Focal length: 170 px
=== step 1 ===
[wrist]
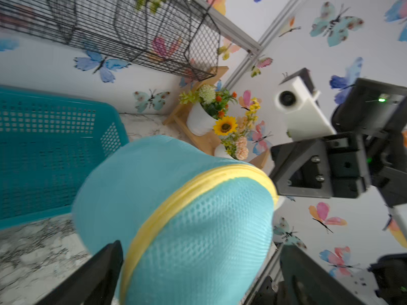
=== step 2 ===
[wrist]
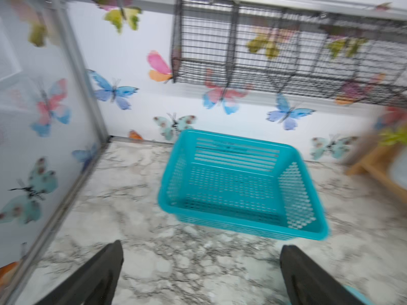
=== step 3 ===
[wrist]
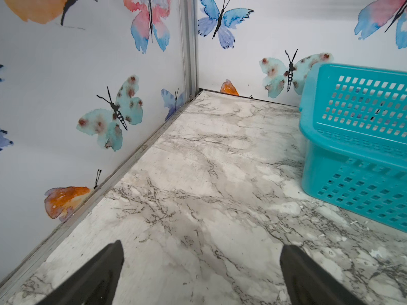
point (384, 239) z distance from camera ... 20.2 cm
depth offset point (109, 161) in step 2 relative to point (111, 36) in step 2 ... 10.2 cm
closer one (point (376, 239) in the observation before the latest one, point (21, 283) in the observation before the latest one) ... Point (21, 283) in the observation before the latest one
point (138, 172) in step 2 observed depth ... 51.4 cm
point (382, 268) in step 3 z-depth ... 18.1 cm
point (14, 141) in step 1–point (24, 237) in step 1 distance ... 20.8 cm
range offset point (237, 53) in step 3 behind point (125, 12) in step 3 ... 13.6 cm
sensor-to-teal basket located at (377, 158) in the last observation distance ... 14.6 cm
